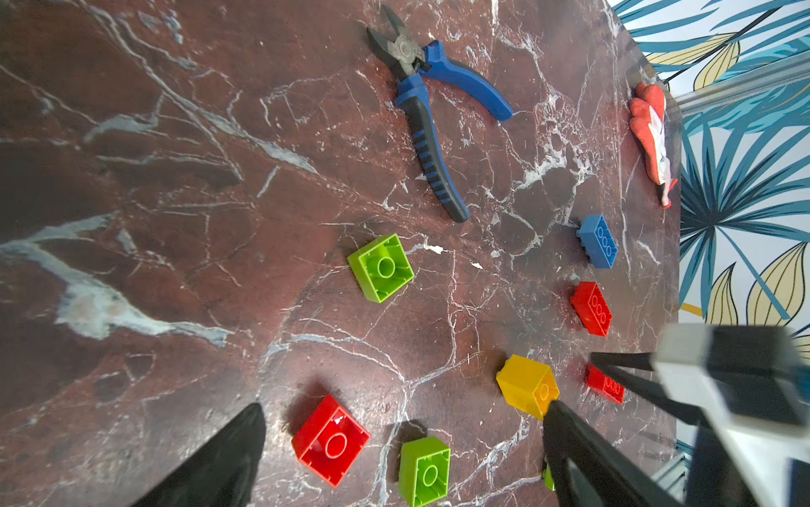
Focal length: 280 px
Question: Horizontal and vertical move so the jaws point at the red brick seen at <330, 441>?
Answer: 0.044 metres to the left, 0.084 metres down.

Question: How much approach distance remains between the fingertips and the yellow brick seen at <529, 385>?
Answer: Around 0.110 metres.

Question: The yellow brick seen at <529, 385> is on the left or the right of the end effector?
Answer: Right.

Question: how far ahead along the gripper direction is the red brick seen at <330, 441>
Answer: Around 0.042 metres.

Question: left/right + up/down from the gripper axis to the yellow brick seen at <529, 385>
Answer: 0.109 metres to the right, 0.121 metres down.

